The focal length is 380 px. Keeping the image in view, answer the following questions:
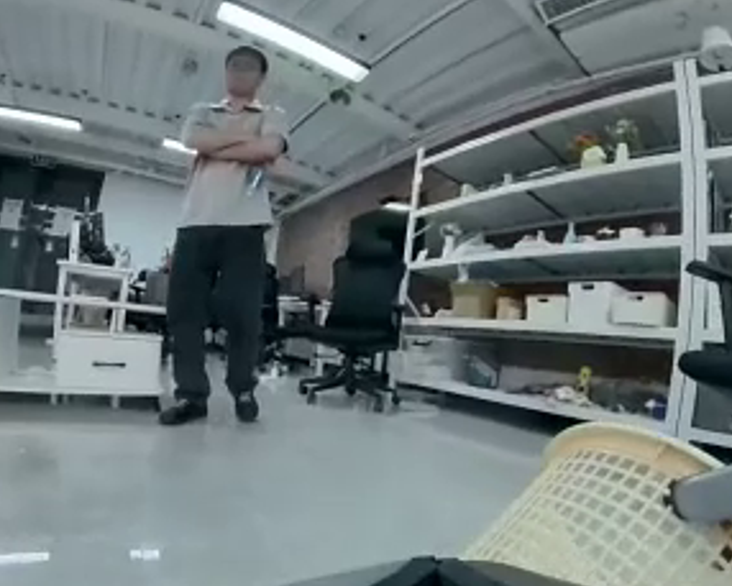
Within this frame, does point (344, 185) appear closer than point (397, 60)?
No

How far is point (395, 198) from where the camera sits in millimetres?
3860

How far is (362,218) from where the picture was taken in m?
4.104

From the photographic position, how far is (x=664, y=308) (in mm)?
1411

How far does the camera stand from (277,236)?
7246mm

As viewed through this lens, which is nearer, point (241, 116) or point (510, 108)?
point (241, 116)

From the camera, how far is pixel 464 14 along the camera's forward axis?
268.7cm

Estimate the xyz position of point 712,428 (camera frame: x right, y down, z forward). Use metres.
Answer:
(1.443, 0.517, 1.151)

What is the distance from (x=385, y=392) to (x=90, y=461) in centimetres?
206.6

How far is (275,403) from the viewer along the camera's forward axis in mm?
2098

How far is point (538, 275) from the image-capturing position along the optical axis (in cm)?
247.6

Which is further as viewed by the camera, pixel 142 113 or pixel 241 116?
pixel 142 113

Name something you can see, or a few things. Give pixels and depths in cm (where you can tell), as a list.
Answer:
- standing person [223, 236]: 159.9 cm
- basket [625, 513]

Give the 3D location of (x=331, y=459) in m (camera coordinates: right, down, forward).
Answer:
(-0.123, 0.529, 1.169)

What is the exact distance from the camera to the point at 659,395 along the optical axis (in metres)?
1.739

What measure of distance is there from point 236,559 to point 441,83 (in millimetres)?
4038

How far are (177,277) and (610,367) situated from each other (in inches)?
95.33

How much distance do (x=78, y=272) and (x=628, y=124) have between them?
12.821ft
